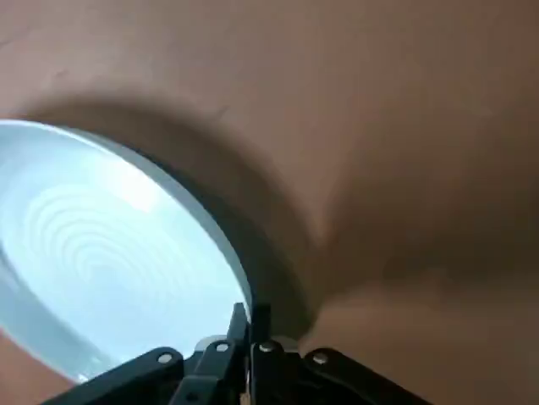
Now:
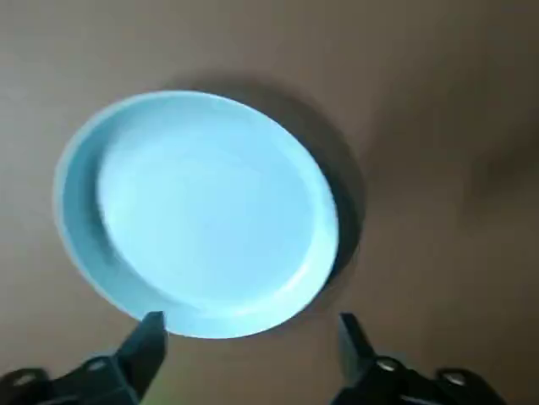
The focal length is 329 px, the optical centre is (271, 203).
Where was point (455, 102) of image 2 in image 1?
out of view
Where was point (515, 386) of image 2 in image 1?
out of view
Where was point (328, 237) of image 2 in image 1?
out of view
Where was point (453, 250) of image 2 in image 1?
out of view
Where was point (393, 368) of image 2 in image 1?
on the gripper
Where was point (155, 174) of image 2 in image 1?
out of view
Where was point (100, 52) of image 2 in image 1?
out of view
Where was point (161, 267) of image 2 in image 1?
out of view
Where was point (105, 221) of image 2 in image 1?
out of view
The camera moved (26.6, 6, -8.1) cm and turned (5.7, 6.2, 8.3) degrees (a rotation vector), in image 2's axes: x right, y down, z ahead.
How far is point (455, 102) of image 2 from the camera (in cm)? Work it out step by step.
Match in image 1: out of view, so can't triangulate
Estimated depth ≈ 18.7 cm
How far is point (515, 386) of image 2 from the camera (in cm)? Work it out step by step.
Match in image 1: out of view, so can't triangulate
Estimated depth ≈ 28.6 cm
